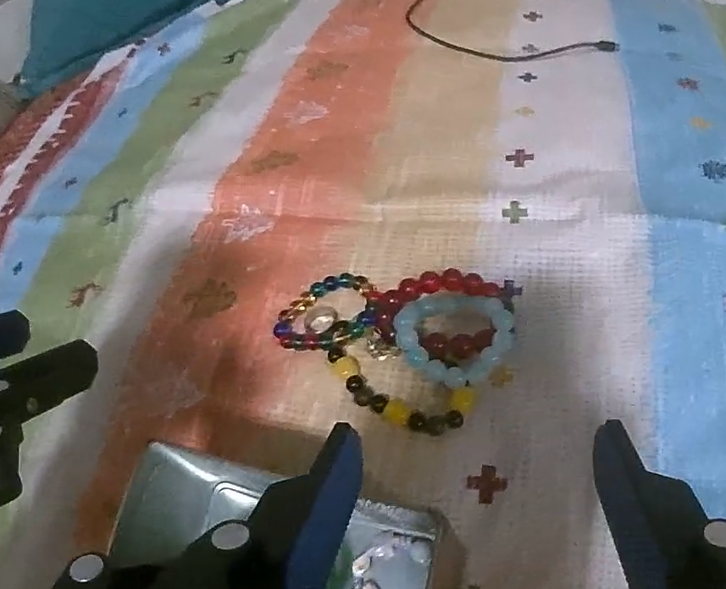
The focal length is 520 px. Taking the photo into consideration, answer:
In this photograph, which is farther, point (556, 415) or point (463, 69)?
point (463, 69)

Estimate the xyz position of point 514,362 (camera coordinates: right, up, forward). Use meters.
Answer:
(0.079, -0.036, 0.265)

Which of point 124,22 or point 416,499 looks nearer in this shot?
point 416,499

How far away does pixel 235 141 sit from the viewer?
43.8 centimetres

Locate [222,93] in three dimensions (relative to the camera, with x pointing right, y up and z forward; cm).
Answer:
(-15.4, 20.5, 50.1)

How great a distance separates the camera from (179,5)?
2.204 ft

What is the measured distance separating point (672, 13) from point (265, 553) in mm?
611

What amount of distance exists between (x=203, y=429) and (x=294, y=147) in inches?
9.30

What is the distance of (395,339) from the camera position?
0.286m

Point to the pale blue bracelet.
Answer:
[458, 333]

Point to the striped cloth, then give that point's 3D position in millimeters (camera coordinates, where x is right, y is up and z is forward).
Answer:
(725, 266), at (213, 19, 256)

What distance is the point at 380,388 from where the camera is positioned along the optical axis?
27.7 centimetres

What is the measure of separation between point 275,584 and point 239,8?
721mm

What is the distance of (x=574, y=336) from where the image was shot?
0.263 metres

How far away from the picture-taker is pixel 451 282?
0.992ft

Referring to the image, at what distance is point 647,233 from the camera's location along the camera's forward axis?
279 mm

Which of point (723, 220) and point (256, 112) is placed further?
point (256, 112)

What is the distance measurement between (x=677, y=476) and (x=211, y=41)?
0.662 metres

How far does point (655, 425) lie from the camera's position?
0.222 metres
